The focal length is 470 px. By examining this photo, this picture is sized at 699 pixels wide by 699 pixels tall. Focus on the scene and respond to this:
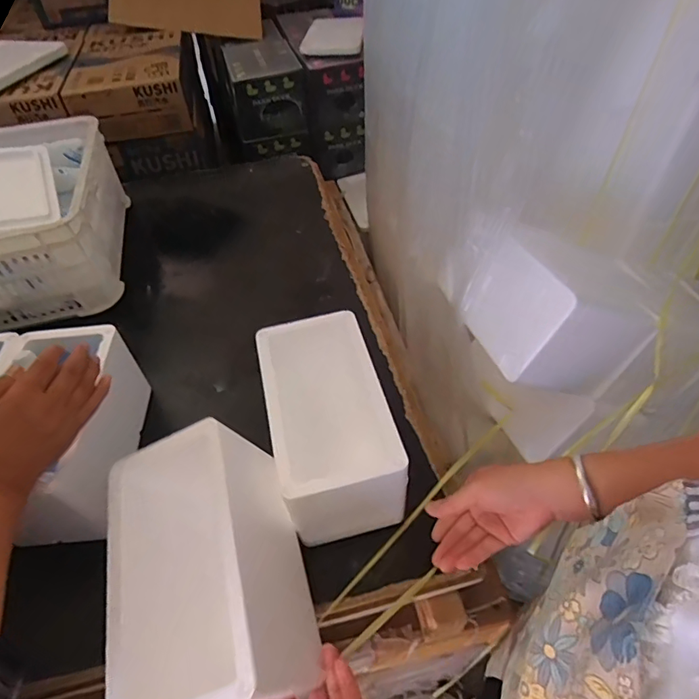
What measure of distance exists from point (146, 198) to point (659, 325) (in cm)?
95.6

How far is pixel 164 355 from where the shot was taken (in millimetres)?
719

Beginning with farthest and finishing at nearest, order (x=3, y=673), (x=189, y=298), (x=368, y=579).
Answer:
(x=189, y=298) → (x=368, y=579) → (x=3, y=673)

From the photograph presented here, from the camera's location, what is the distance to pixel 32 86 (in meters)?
1.016

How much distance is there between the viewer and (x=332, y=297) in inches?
30.93

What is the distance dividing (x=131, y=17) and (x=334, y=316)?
121.6 centimetres

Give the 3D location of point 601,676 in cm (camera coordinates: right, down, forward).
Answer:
(11.9, 15.5, 22.9)

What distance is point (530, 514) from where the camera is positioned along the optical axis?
18.01 inches

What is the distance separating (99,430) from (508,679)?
0.471 metres

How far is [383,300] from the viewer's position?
3.173 ft

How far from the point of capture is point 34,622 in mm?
594

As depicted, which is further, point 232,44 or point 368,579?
point 232,44

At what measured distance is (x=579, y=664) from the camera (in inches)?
9.68

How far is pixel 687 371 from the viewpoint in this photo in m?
0.583

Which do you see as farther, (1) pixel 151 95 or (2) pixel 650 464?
(1) pixel 151 95

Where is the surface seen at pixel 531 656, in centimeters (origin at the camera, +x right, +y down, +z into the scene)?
(11.2, 18.9, 29.6)

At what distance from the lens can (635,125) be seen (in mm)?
667

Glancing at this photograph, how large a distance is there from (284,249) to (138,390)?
36.6 cm

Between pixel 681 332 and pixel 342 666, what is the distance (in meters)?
0.505

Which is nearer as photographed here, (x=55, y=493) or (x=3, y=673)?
(x=3, y=673)

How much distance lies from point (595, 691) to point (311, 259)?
0.710 m

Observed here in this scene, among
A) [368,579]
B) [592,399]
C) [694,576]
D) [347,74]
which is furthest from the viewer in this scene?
[347,74]

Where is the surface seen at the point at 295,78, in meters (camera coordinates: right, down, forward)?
(-0.136, -0.686, 1.158)
